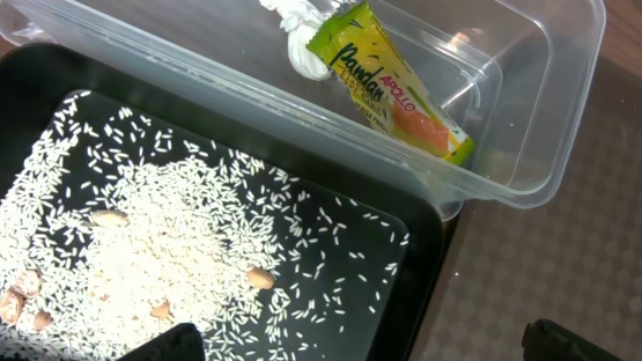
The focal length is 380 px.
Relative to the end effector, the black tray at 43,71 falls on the left.
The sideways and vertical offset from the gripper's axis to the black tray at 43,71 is 185 mm left and 49 mm up.
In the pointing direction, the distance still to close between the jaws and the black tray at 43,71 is 159 mm.
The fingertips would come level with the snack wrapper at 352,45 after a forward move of 179 mm.
